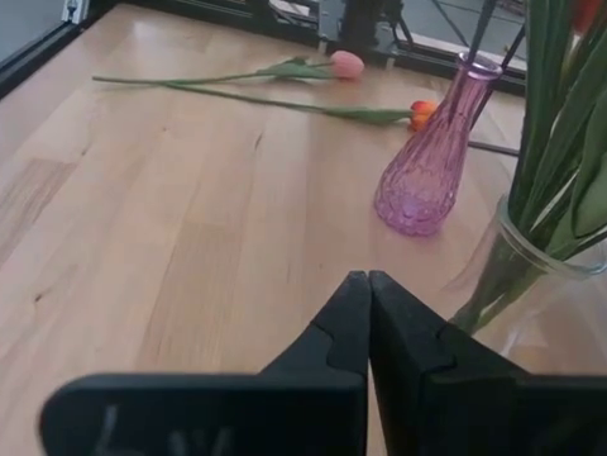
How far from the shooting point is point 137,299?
0.261 meters

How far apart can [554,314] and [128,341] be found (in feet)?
1.023

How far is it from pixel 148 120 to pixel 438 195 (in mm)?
274

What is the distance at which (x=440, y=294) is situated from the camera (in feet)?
1.021

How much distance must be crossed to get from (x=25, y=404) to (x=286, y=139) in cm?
29.8

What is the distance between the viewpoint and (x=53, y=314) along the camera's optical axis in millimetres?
244

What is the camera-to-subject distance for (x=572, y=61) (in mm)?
123

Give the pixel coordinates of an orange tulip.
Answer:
[424,112]

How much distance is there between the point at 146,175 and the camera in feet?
1.125

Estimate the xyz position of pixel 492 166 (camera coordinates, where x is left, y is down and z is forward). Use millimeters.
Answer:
(-220, -71, 466)

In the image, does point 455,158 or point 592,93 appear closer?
point 592,93

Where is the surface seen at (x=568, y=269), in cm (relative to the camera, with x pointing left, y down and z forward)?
(-9.8, 1.5, 14.6)

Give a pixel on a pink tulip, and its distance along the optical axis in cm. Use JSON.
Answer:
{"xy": [348, 63], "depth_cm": 53.8}

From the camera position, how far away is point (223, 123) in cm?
41.8

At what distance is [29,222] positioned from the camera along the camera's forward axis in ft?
0.945

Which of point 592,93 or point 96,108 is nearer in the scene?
point 592,93

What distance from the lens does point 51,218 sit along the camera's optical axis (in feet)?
0.965

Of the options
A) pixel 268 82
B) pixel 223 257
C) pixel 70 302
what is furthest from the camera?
pixel 268 82

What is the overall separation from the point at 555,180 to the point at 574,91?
3.3cm
